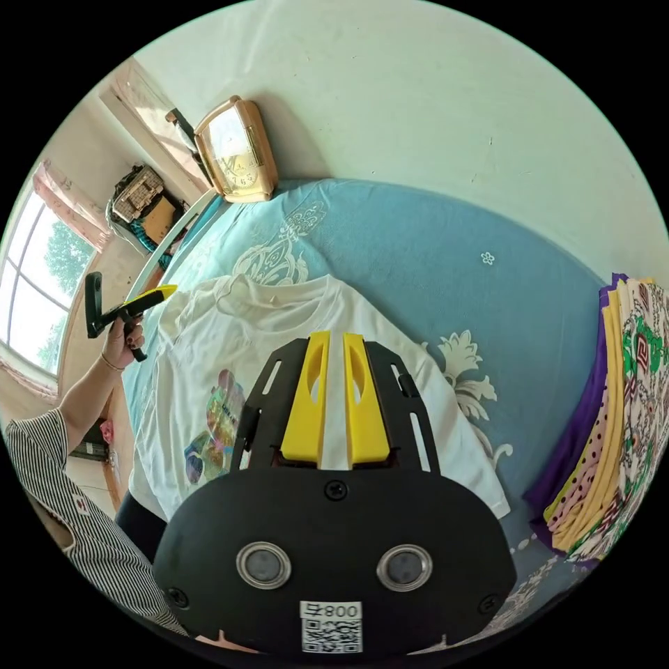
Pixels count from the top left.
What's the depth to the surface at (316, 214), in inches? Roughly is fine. 16 in
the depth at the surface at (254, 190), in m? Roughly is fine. 0.51 m
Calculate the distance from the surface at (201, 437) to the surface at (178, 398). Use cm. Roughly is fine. 13 cm
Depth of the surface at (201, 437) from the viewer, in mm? 295 mm
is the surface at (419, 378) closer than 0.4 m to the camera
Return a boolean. true
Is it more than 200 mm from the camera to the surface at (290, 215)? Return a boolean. true
